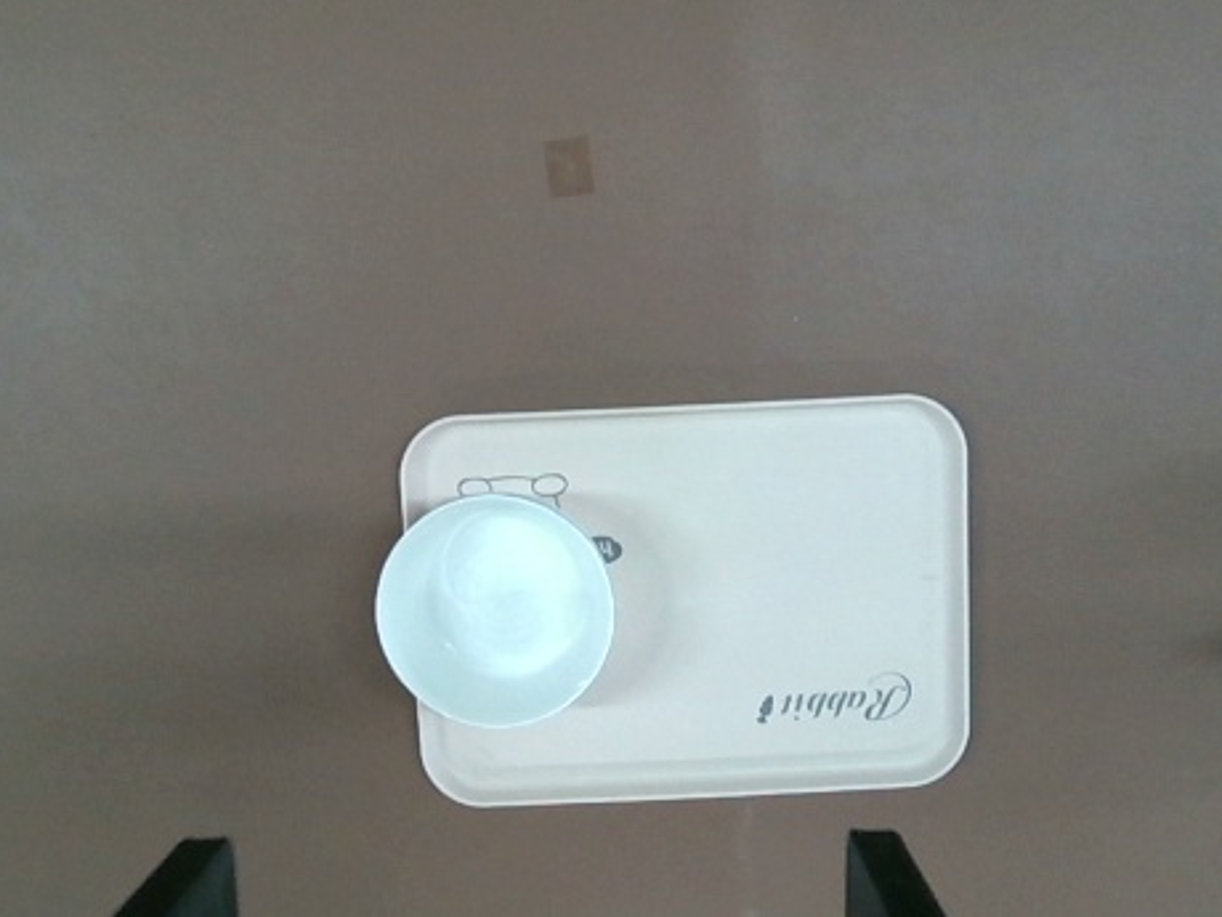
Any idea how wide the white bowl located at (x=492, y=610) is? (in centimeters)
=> 12.0
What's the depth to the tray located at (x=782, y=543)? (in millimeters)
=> 565
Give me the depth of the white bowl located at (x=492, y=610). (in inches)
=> 21.8
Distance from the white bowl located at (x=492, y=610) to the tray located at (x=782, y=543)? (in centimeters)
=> 16.2
